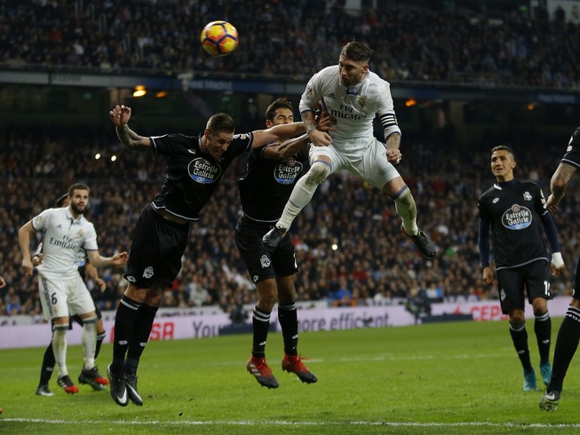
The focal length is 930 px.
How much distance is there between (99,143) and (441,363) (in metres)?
23.8

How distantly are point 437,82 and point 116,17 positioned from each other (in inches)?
529

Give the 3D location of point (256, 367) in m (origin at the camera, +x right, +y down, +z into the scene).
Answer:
(-0.38, 1.67, 10.30)

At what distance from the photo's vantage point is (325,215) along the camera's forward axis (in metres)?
36.8

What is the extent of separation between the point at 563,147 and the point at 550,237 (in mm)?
36314

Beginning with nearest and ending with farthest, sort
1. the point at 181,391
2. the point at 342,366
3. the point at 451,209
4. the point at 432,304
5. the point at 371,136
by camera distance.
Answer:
the point at 371,136 → the point at 181,391 → the point at 342,366 → the point at 432,304 → the point at 451,209

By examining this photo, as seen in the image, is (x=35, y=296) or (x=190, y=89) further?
(x=190, y=89)

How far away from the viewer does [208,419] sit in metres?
9.61

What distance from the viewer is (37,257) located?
14015 millimetres

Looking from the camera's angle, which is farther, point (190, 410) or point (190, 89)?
point (190, 89)

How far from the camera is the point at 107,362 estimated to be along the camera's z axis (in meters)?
20.0

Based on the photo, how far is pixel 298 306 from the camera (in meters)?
31.2

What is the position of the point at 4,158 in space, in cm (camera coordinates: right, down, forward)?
(-1071, -222, 3479)

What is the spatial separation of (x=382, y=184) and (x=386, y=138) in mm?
614

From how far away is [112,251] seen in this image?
31555 millimetres

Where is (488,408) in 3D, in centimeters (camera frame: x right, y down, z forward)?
(208, 200, 967)

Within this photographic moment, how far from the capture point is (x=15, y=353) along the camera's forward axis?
79.1 ft

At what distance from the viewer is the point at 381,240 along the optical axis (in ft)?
120

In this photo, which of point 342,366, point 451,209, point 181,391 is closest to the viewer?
point 181,391

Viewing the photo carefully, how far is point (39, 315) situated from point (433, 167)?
2072 cm

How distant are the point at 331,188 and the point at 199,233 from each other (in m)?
7.21

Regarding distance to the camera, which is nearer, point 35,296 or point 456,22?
point 35,296

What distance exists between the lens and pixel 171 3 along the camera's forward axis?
1465 inches
